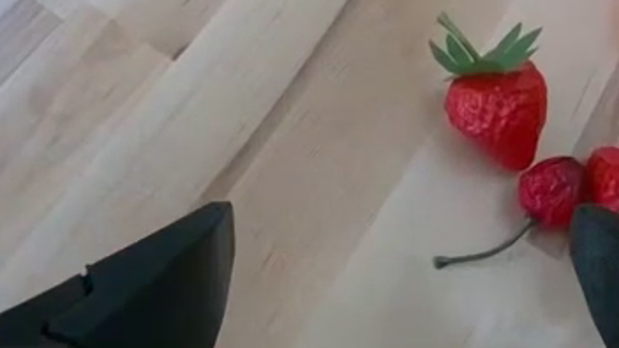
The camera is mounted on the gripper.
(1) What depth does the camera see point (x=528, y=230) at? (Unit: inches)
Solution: 7.1 in
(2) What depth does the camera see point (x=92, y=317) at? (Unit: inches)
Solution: 2.6 in
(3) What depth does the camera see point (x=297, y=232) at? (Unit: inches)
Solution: 7.3 in
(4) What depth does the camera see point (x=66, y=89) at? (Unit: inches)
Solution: 7.9 in
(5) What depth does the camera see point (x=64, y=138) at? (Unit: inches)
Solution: 7.7 in
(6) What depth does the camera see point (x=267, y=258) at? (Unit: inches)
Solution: 7.2 in
